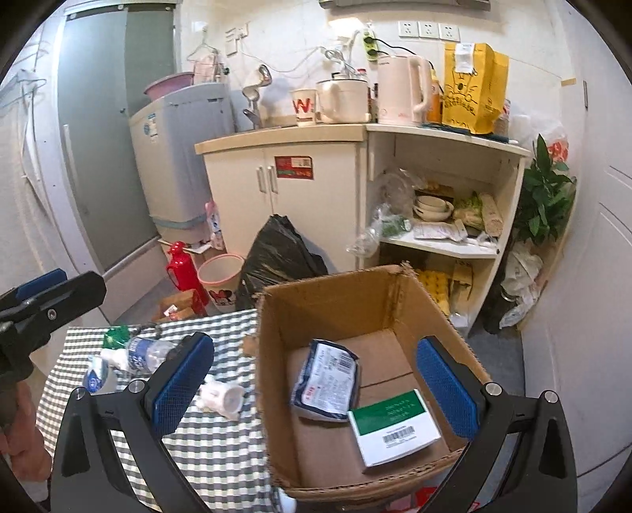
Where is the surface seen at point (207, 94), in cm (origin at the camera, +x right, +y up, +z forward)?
(-52.5, 83.2, 88.4)

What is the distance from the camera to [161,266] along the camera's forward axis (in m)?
1.39

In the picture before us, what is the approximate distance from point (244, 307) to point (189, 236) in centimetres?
50.2

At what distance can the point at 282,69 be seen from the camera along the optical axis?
2.989 ft

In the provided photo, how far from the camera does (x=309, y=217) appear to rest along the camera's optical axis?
2.753 ft

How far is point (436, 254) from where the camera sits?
105.4 centimetres

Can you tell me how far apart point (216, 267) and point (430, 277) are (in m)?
1.00

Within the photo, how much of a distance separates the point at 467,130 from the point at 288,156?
1.811 feet

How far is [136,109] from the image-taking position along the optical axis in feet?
3.00

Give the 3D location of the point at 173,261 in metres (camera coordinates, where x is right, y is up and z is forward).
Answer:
(-0.688, 0.018, 1.043)

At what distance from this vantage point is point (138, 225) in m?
1.19

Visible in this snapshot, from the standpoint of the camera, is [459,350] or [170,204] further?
[170,204]

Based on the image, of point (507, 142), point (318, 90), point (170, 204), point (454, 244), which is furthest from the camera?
point (170, 204)

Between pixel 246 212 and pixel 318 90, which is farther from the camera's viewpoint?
pixel 246 212

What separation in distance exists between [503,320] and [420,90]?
95.0cm

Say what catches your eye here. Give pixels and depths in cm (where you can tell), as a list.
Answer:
- green-and-white carton (394, 426): 21.9 cm
- cardboard box (339, 300): 36.9 cm
- dark blue packet (326, 379): 31.3 cm
- checked table (213, 445): 23.3 cm
- white tube (95, 379)
- green wrapper (114, 337): 35.6 cm

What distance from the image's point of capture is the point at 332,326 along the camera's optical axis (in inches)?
15.75

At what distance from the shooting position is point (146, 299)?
4.152 feet
